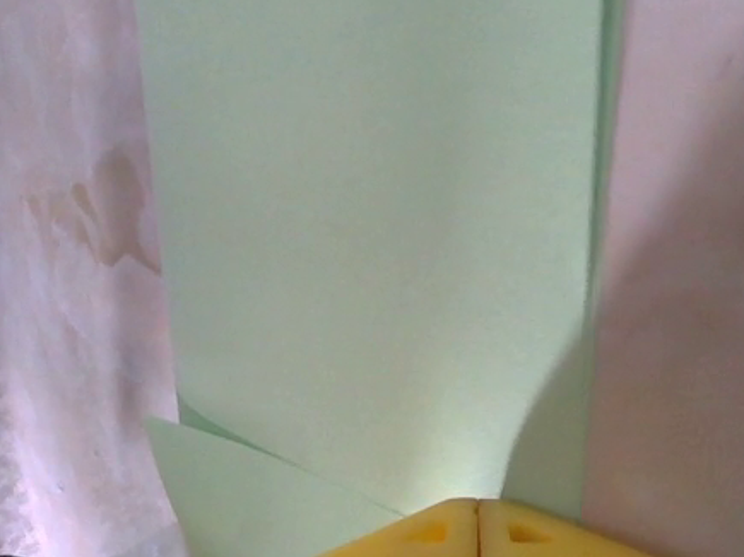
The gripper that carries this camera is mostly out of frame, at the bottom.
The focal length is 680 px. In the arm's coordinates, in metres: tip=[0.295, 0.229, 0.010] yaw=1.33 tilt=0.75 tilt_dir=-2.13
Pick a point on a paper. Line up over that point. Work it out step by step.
Paper: pixel (372, 38)
Going straight down, the gripper lands at: (485, 528)
Error right in the image ≈ -0.018 m
Error up in the image ≈ 0.067 m
Image right, in the arm's axes = (cos(yaw), sin(yaw)) = (cos(1.33), sin(1.33)) = (0.238, 0.971)
Image up, in the arm's axes = (-sin(yaw), cos(yaw)) = (-0.971, 0.238)
Move = error right × image right + error up × image up = -0.018 × (0.238, 0.971) + 0.067 × (-0.971, 0.238) = (-0.069, -0.002) m
Goal = tip + move = (0.295, 0.229) + (-0.069, -0.002) = (0.226, 0.227) m
Distance to move = √((-0.069)² + (-0.002)²) = 0.069 m
Lined up to begin with (within 0.02 m)? 0.069 ≥ 0.02, so no
